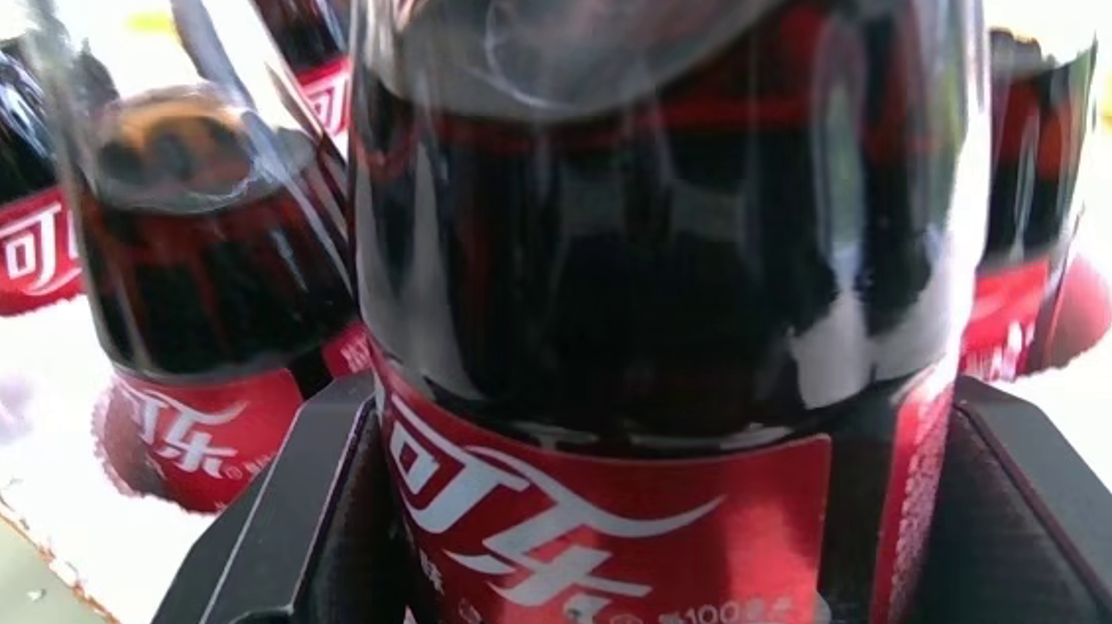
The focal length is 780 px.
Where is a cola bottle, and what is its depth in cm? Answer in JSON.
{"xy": [668, 504], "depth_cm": 5.5}
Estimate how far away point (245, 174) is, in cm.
10.8
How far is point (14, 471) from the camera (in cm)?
12.0
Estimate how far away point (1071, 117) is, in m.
0.11
